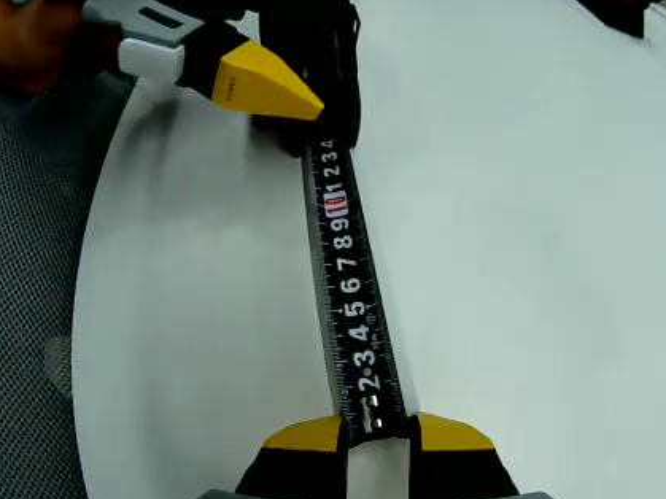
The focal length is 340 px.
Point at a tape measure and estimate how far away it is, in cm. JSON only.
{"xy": [355, 332], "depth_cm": 12.1}
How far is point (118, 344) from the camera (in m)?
0.139
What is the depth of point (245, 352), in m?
0.140
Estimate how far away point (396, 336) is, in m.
0.142
